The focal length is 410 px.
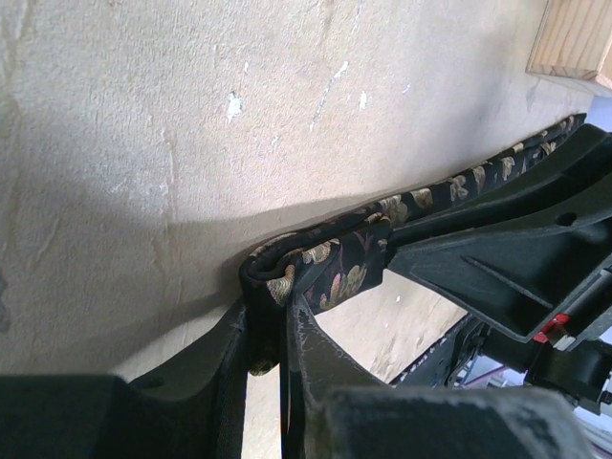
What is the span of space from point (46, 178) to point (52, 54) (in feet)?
0.089

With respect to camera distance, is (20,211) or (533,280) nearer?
(20,211)

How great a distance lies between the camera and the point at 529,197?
0.692ft

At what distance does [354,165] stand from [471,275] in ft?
0.269

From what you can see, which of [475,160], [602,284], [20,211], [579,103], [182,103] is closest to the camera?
[20,211]

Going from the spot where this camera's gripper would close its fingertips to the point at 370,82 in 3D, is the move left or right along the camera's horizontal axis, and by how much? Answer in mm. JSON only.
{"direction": "right", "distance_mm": 39}

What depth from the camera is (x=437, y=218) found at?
0.214 meters

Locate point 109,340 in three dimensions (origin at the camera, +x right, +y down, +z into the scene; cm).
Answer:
(-5.9, 3.4, 12.1)

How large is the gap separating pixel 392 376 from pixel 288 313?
0.859 feet

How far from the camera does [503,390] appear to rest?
0.112ft

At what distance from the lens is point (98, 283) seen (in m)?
0.112

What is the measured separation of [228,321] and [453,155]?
219 mm

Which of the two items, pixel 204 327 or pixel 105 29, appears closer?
pixel 105 29

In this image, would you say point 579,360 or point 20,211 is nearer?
point 20,211

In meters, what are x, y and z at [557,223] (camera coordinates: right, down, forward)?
(0.112, -0.003, 0.185)

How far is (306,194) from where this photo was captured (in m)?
0.170

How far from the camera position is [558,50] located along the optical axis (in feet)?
1.032

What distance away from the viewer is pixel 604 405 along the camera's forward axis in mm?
429

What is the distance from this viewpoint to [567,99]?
0.490 m

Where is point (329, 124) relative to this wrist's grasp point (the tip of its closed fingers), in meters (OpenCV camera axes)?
(0.021, -0.068, 0.018)

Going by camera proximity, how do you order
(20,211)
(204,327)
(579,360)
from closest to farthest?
1. (20,211)
2. (204,327)
3. (579,360)

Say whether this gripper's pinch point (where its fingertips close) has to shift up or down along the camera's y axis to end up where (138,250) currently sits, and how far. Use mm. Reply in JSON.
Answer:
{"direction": "up", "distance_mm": 20}

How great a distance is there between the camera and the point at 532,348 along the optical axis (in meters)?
0.505

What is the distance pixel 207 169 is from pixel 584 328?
7.53 inches

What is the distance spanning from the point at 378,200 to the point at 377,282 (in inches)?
1.68

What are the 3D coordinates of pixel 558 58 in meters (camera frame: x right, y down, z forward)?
(0.192, -0.130, 0.315)

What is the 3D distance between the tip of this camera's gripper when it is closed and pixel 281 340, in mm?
20
